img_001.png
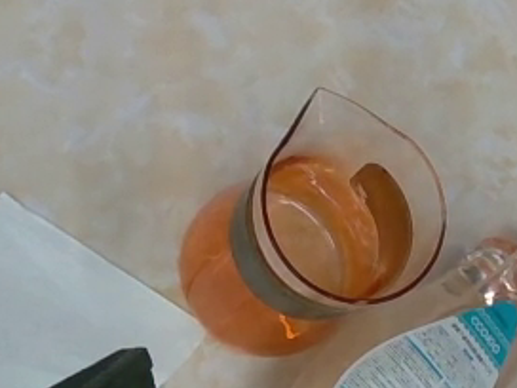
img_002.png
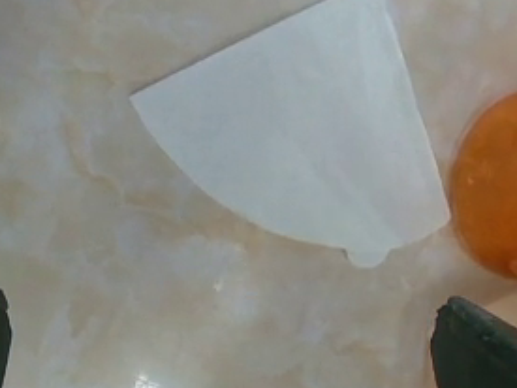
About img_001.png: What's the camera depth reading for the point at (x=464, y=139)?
17.4 inches

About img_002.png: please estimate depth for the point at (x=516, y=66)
13.8 inches

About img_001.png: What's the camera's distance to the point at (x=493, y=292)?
14.2 inches

